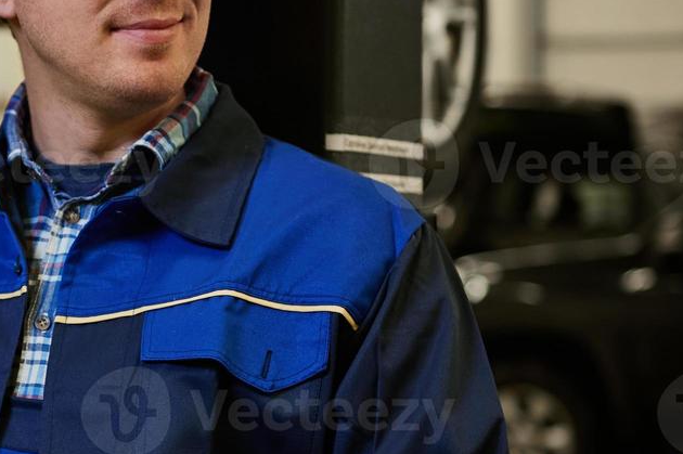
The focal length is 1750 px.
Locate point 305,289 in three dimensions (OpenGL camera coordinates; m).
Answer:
(-0.04, -0.06, -1.71)

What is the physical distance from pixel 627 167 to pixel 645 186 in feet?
0.43

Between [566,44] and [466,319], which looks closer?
[466,319]

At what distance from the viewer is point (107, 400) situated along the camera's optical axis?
5.59 feet

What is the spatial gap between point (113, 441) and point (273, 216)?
282mm

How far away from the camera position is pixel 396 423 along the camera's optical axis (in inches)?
65.4

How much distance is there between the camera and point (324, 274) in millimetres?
1707

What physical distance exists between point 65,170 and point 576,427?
5.73 meters

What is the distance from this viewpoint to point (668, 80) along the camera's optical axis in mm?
16173

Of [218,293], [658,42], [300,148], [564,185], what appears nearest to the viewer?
[218,293]

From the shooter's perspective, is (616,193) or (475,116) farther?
(616,193)

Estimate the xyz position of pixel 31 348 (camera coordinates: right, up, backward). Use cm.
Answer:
(-32, -13, -179)

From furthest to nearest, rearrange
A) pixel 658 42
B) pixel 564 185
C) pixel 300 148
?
pixel 658 42, pixel 564 185, pixel 300 148

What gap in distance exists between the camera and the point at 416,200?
8.33 feet

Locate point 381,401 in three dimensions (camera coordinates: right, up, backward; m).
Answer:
(0.04, -0.17, -1.67)

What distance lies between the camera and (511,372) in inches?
294

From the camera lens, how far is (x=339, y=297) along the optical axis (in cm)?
169

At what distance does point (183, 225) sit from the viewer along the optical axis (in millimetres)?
1750

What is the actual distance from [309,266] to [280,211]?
8 centimetres

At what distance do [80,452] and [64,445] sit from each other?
0.06 ft

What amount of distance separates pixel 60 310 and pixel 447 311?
0.39m

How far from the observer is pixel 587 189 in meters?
8.61

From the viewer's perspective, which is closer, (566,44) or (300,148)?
(300,148)
